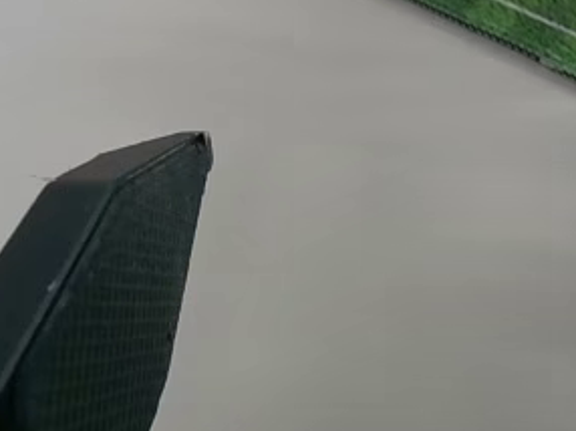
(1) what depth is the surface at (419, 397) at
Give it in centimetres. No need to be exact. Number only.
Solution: 13
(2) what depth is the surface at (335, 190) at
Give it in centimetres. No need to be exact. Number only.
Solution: 16
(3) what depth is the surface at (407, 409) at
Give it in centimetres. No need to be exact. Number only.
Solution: 13
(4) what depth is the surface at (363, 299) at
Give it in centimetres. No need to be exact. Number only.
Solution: 14
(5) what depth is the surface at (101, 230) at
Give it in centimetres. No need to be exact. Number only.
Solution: 7
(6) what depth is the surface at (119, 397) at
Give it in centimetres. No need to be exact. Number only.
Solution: 8
